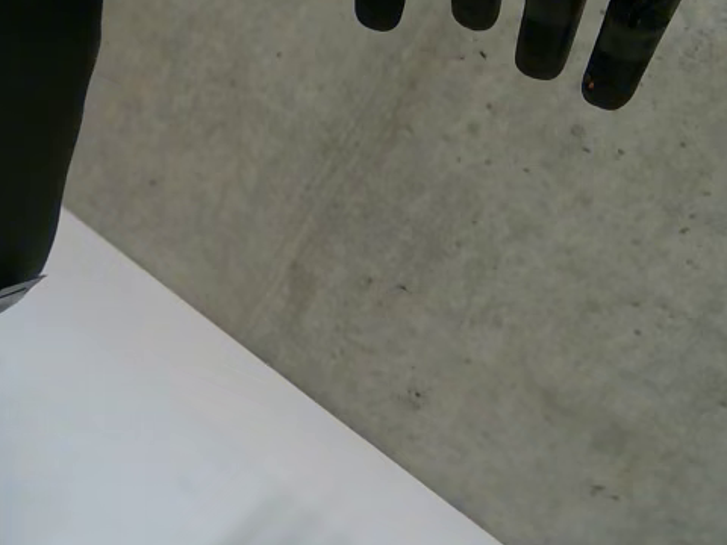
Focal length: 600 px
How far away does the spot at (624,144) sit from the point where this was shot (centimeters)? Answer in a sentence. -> I'd estimate 58.5 centimetres.
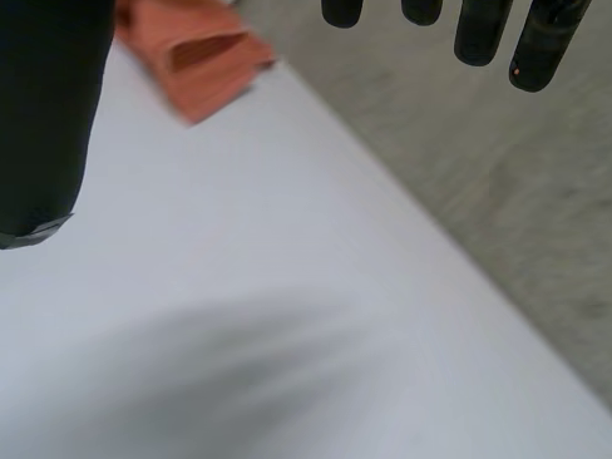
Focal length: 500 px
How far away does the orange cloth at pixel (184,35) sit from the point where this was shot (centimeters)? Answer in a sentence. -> I'd estimate 50.7 centimetres.
